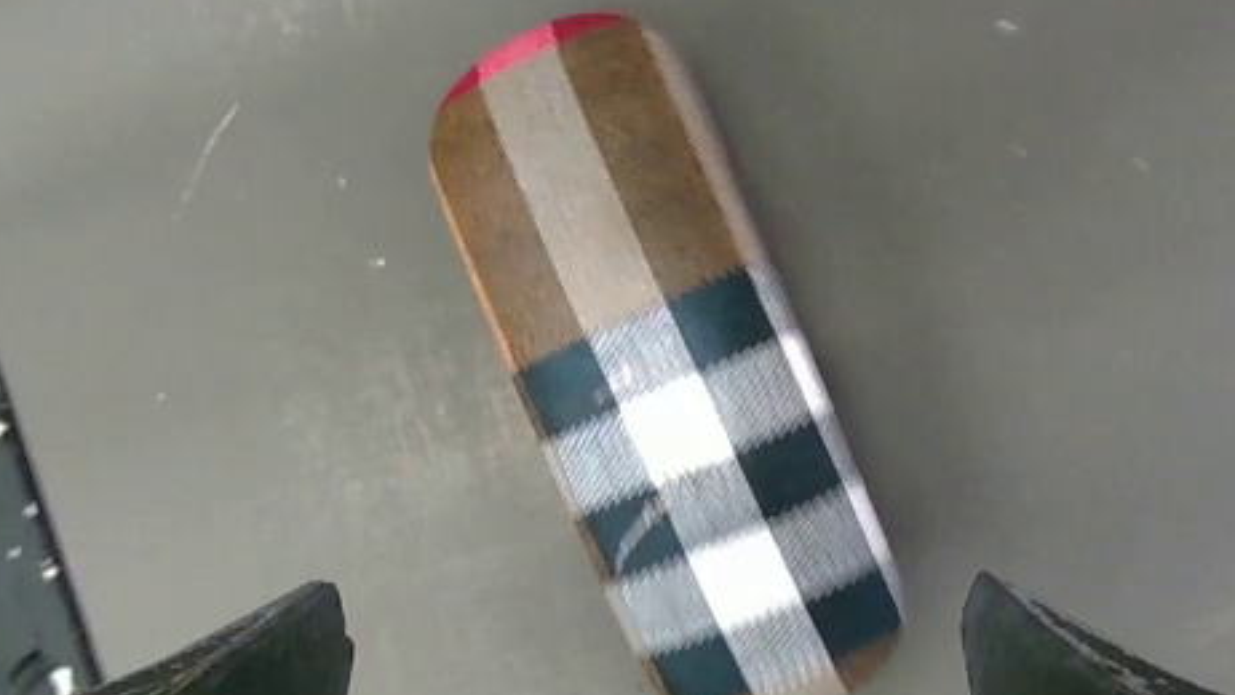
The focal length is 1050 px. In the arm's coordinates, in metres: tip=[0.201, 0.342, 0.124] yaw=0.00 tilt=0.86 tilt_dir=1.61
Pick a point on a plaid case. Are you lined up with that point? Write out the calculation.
Plaid case: at (626, 284)
Spot straight below the gripper: (679, 559)
Gap right in the picture ~ -0.011 m
Gap up in the picture ~ 0.056 m
Picture right, in the arm's axes = (cos(yaw), sin(yaw)) = (cos(0.00), sin(0.00)) = (1.000, 0.000)
Picture up, in the arm's axes = (-sin(yaw), cos(yaw)) = (0.000, 1.000)
Move = gap right * picture right + gap up * picture up = -0.011 * (1.000, 0.000) + 0.056 * (0.000, 1.000) = (-0.011, 0.056) m
New position = tip + move = (0.201, 0.342) + (-0.011, 0.056) = (0.190, 0.398) m
Distance to move = sqrt((-0.011)**2 + 0.056**2) = 0.057 m
Lined up (within 0.02 m)? 0.057 >= 0.02, so no
